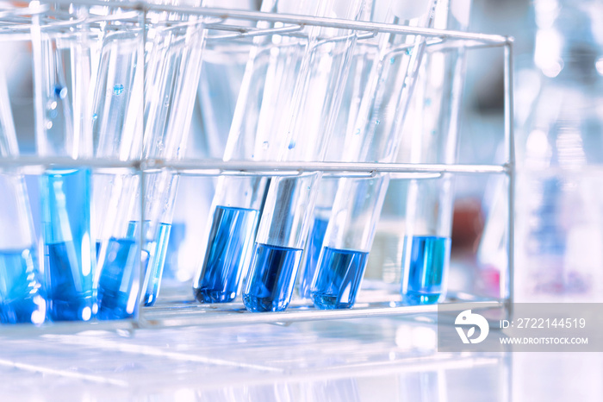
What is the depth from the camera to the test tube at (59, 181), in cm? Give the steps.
Opposite edges: (46, 17), (53, 321)
Real span across the line of sight ≈ 9.0 cm
Span in pixels = √((53 - 46)² + (321 - 17)²) = 304 px
Focal length ≈ 1610 px
Depth = focal length × real span / span in pixels = 1610 × 9.0 / 304 = 47.7 cm
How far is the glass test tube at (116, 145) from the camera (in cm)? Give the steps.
Opposite edges: (118, 30), (113, 320)
Real span across the line of sight ≈ 8.9 cm
Span in pixels = √((118 - 113)² + (320 - 30)²) = 290 px
Depth = focal length × real span / span in pixels = 1610 × 8.9 / 290 = 49.4 cm
